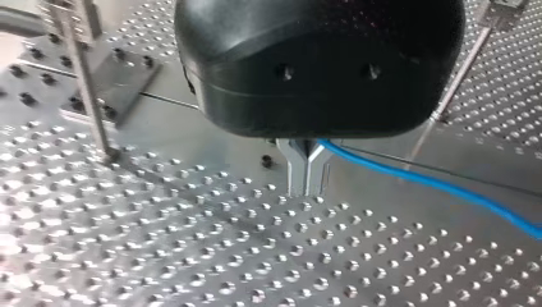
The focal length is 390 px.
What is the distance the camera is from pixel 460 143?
38.4 cm

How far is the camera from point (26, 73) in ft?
1.175

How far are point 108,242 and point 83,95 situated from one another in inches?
3.94

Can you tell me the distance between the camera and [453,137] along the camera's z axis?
15.26 inches

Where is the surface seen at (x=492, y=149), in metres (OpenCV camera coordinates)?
(0.216, -0.013, 0.385)

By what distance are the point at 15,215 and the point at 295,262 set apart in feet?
0.634

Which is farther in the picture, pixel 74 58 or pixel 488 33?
pixel 488 33

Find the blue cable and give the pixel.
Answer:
[433, 186]

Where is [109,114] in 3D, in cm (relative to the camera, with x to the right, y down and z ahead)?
(-13.9, -4.0, 32.9)

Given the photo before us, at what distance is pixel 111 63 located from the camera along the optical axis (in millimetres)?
378

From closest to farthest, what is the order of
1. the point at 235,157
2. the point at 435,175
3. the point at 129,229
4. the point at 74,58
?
the point at 74,58, the point at 129,229, the point at 235,157, the point at 435,175

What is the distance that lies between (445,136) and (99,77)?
0.338 meters

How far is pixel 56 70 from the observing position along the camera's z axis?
36.7cm

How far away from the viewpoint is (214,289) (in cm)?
25.0

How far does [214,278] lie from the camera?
0.255 metres

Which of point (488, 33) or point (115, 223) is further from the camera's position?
point (488, 33)

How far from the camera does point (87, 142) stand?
0.315 metres

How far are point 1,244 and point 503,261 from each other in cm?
35.4
